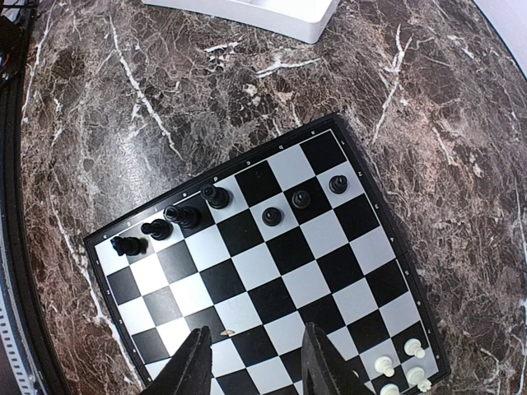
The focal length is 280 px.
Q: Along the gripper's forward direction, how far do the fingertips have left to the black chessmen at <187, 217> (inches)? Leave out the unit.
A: 5.5
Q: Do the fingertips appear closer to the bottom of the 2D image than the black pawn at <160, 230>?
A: yes
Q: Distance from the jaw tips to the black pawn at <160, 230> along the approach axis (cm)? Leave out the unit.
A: 13.8
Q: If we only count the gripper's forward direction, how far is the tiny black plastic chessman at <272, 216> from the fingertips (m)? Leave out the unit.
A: 0.141
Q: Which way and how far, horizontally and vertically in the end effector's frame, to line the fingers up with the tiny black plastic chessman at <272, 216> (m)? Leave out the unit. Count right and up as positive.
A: 0.013, -0.026
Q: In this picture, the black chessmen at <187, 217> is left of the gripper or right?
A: left
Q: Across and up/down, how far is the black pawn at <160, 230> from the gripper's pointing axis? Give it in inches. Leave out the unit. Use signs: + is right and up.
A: -3.3, -1.5
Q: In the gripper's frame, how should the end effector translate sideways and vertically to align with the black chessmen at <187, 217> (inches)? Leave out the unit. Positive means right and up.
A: -2.3, -1.1
